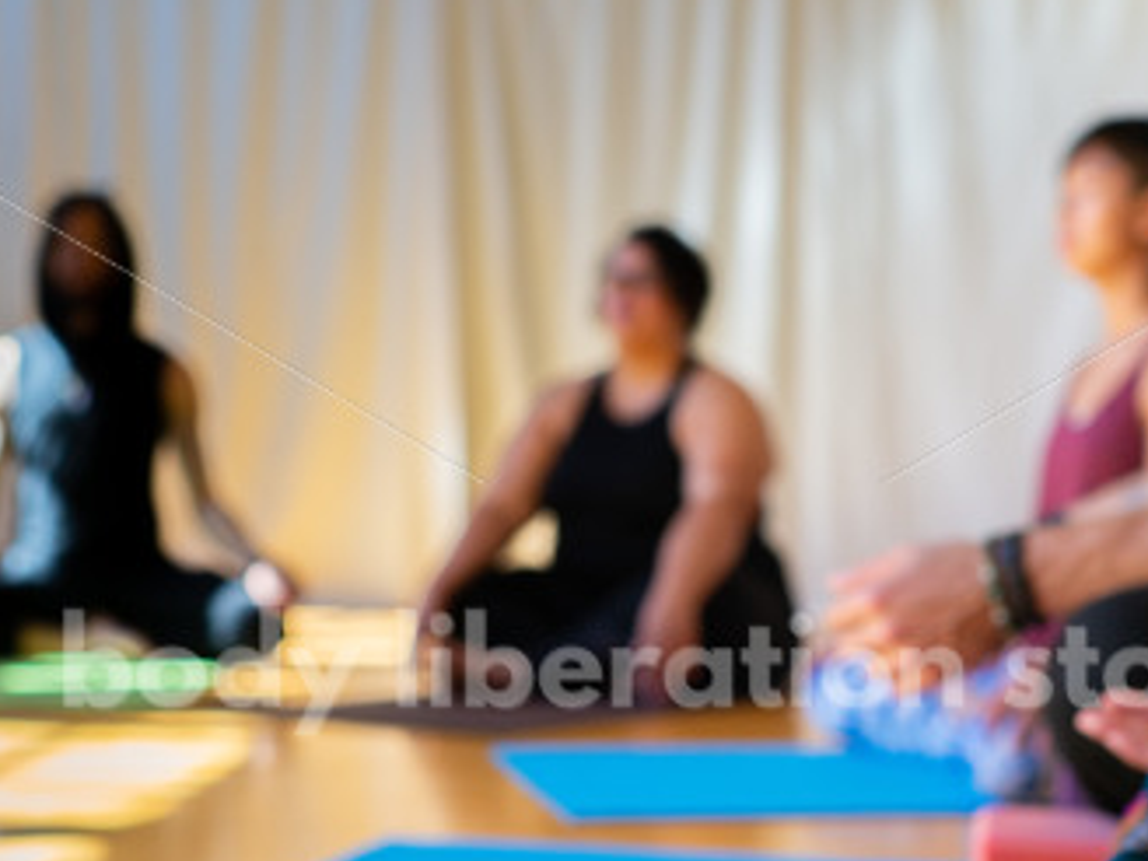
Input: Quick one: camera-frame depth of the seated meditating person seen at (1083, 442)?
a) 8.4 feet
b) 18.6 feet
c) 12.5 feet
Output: c
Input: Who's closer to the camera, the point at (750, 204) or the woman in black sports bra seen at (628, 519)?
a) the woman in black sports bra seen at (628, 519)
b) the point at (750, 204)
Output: a
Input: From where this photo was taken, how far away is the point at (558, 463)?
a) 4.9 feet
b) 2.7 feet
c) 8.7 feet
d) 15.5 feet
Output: d
